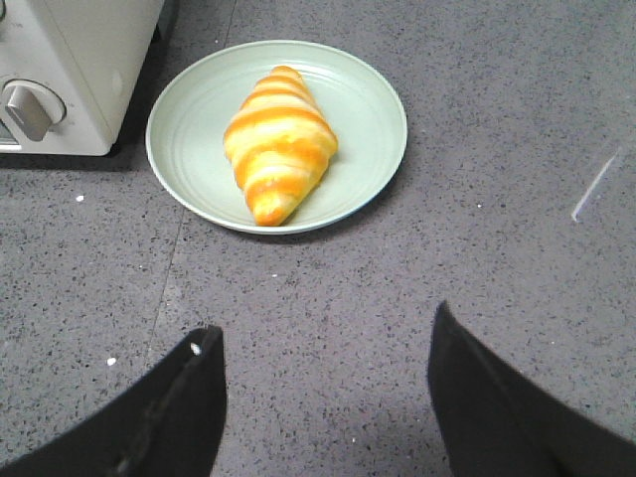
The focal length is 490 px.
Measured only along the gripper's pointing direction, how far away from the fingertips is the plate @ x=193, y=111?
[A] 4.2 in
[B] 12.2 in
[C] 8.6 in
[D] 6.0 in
B
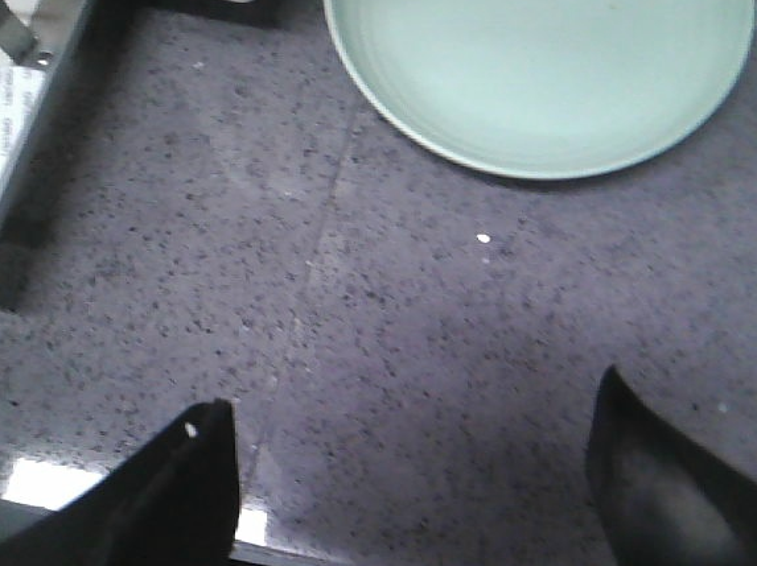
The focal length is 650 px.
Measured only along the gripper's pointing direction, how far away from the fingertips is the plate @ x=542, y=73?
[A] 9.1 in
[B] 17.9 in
A
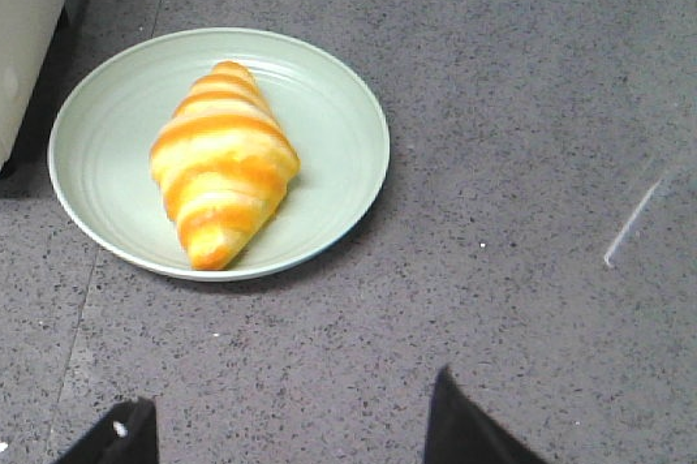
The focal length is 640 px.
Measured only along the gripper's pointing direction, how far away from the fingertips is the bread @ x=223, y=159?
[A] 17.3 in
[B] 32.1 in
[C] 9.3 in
C
